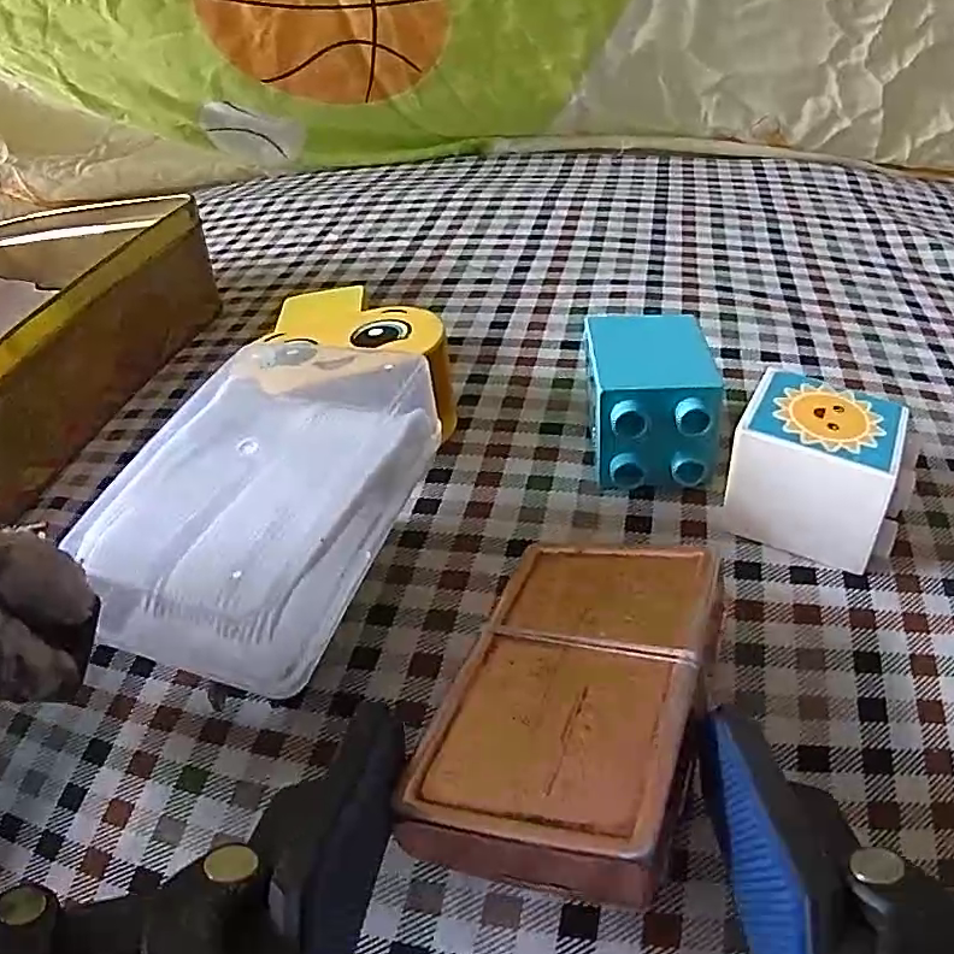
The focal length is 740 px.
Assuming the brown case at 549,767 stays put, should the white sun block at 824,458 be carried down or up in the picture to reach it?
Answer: Down.
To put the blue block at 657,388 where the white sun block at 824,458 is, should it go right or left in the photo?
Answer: Right.
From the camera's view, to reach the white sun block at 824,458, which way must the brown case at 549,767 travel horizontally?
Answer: Right.
